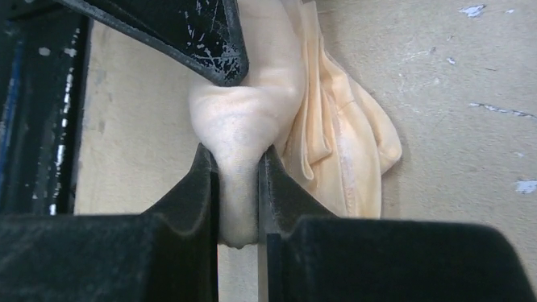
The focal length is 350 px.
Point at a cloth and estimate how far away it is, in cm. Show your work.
Pixel: (298, 109)
Endpoints: (195, 133), (365, 91)
Size in pixels = √((365 - 195)² + (133 - 91)²) = 175 px
Physical size ≈ 7.5 cm
Distance = focal length · physical size / size in pixels = 350 · 7.5 / 175 = 15.0 cm
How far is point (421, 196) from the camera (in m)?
0.137
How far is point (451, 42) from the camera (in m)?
0.144
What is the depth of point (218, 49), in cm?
12.3
